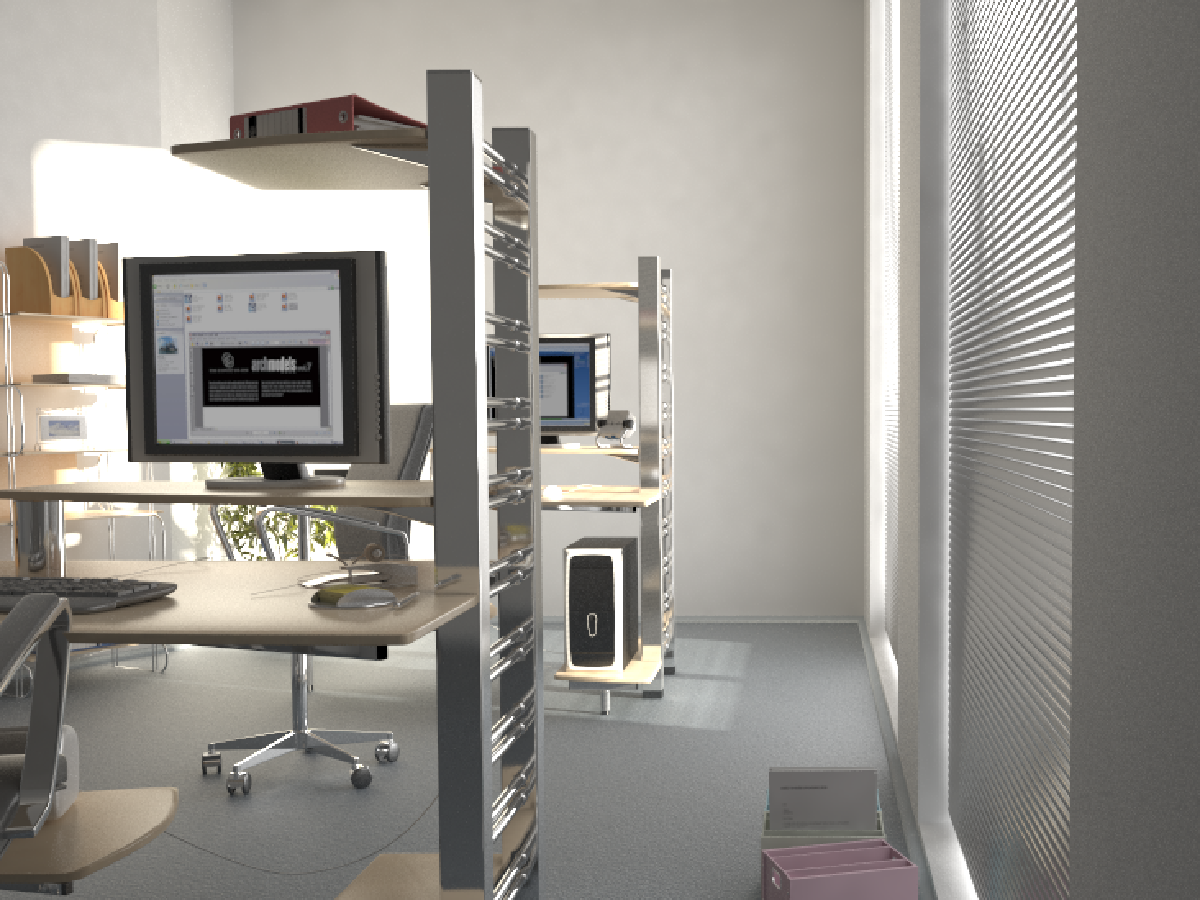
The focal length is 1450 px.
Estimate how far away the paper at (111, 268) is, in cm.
564.4
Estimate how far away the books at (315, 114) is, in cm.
258.0
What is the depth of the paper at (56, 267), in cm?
542.8
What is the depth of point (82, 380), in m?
5.543
